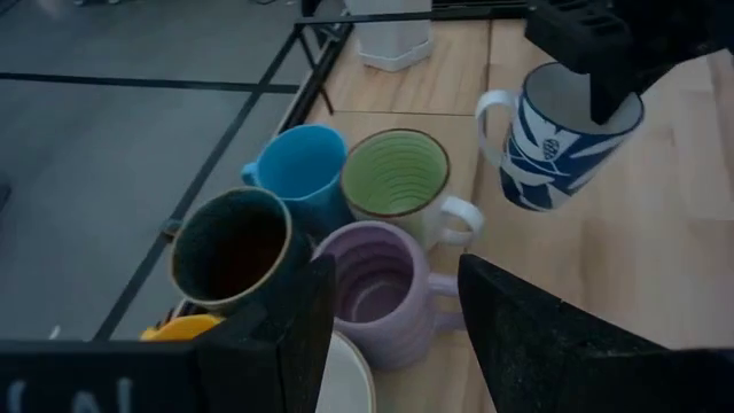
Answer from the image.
As the gripper's camera sees it, which way, up or down, to aim at the ribbed purple mug at pixel (388, 319)? -> Down.
Is the blue mug at pixel (559, 147) to the gripper's left or to its right? -> Right.
How deep is the ribbed purple mug at pixel (388, 319) relative to the fingertips, in the gripper's pointing direction (inches)? No need to be exact. -> 4 inches.
What is the fingertip distance to the white mug at pixel (396, 171) (inches)? No need to be exact. -> 9 inches.
How far forward is the blue mug at pixel (559, 147), measured from the fingertips along where the gripper points (inches)? No need to be exact. -> 7 inches.
